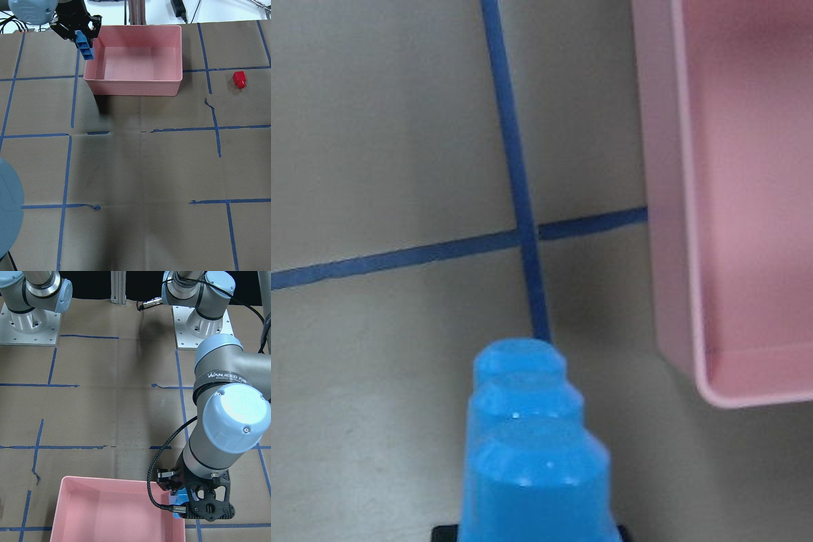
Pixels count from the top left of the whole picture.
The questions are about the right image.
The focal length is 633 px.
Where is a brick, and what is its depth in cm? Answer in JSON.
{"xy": [534, 521], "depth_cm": 12.5}
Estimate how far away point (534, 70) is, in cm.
36.2
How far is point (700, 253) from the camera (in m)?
0.369
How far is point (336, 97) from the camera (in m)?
0.365
